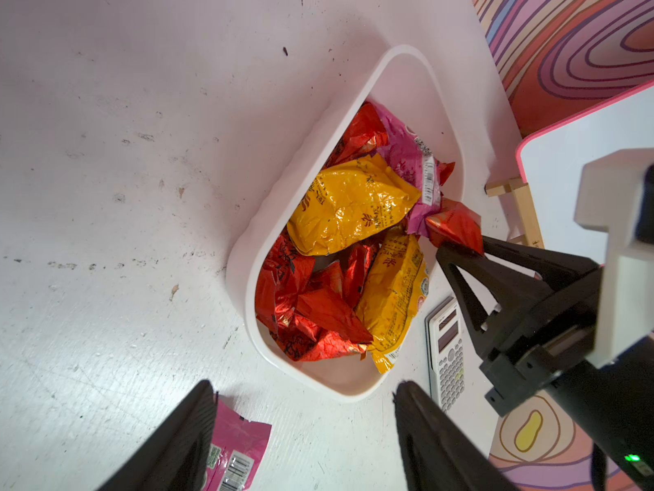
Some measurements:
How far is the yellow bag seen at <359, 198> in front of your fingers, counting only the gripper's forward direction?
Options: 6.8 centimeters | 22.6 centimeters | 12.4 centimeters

12.4 centimeters

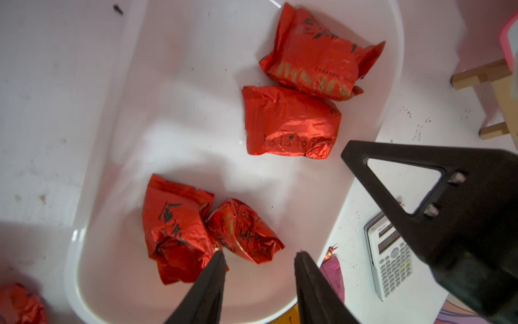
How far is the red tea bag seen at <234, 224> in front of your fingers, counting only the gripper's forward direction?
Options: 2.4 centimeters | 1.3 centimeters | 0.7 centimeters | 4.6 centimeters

4.6 centimeters

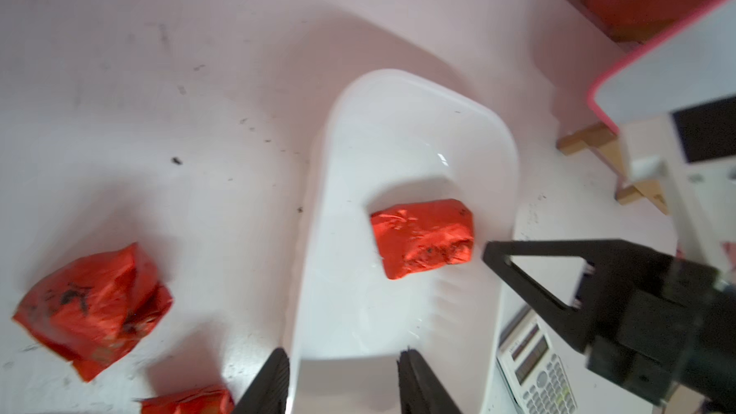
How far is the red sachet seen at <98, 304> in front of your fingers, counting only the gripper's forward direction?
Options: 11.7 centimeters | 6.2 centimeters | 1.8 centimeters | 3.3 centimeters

3.3 centimeters

